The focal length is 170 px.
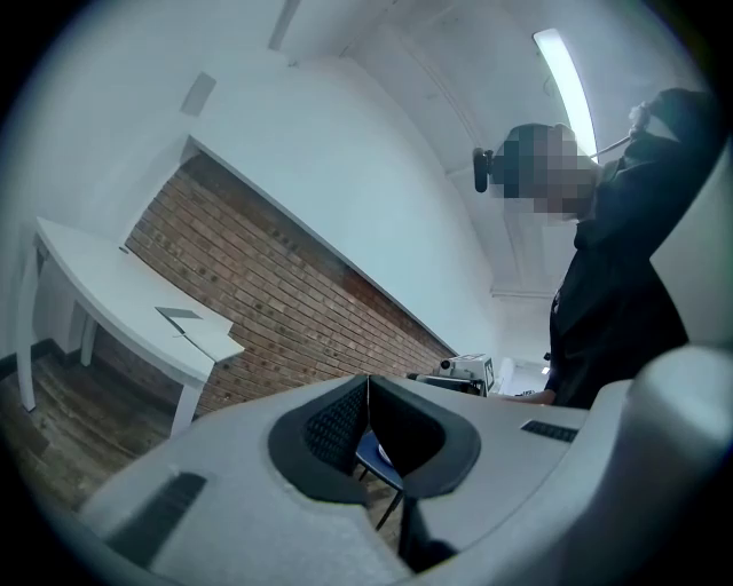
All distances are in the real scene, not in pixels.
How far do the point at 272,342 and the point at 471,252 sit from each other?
2.494 meters

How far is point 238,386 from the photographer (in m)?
0.821

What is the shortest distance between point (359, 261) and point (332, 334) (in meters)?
0.540

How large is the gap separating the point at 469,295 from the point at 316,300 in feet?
6.541

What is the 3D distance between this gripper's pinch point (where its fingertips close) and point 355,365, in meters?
1.307

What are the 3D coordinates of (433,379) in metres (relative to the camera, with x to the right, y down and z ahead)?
(0.091, 0.121, 0.209)

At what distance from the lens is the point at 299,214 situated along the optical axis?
2.911ft

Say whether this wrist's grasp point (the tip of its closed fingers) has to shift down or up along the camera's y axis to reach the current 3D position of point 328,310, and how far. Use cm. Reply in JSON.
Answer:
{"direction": "down", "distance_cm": 9.2}

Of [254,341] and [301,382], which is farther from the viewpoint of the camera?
[301,382]

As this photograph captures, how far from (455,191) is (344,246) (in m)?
1.828

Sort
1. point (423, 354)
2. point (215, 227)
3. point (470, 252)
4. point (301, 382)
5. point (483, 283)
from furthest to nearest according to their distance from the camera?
point (483, 283)
point (470, 252)
point (423, 354)
point (301, 382)
point (215, 227)

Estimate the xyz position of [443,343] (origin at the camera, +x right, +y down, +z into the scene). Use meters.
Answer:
(0.888, 0.620, 1.826)

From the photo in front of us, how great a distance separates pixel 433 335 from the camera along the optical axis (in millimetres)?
1708

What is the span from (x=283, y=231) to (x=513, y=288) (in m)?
3.729

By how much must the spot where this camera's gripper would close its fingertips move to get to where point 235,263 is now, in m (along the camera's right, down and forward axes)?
(-0.731, -0.196, 0.718)

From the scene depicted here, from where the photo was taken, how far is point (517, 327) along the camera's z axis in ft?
10.395

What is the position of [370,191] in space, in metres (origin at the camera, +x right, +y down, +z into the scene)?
(0.036, -0.711, 1.160)

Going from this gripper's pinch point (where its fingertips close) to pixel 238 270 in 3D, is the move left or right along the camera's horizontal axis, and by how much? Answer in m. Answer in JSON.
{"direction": "left", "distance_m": 0.715}

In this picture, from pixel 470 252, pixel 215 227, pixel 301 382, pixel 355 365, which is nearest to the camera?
pixel 215 227

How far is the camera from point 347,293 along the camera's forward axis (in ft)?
4.093

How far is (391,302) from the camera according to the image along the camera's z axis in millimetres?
1492

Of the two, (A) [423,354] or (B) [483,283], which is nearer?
(A) [423,354]

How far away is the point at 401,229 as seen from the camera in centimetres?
134.4

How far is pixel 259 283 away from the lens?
91.0 centimetres

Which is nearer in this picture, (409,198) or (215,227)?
(215,227)

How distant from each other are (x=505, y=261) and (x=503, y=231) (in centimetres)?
62.5

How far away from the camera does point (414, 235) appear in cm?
143.4
